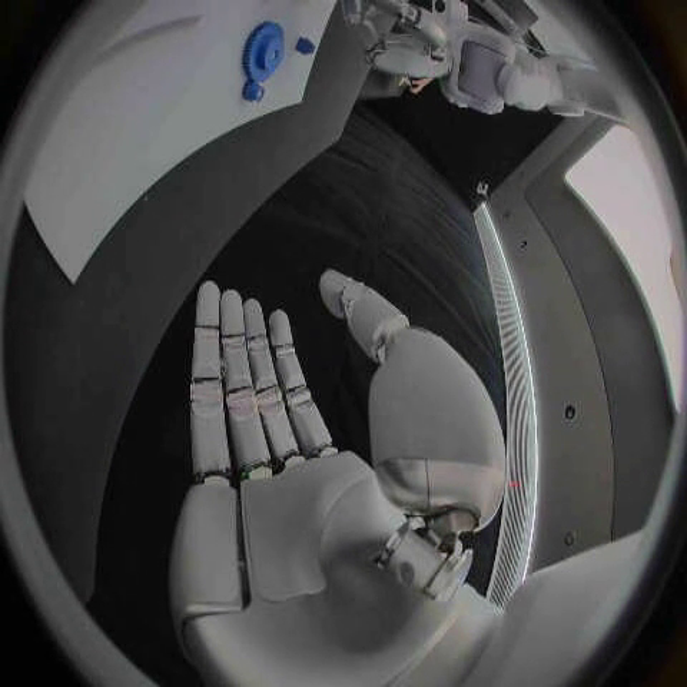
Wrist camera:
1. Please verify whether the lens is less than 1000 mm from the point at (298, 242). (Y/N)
Y.
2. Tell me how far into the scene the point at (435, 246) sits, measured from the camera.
Approx. 1228 mm.
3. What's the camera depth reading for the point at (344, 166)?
Approx. 1049 mm.
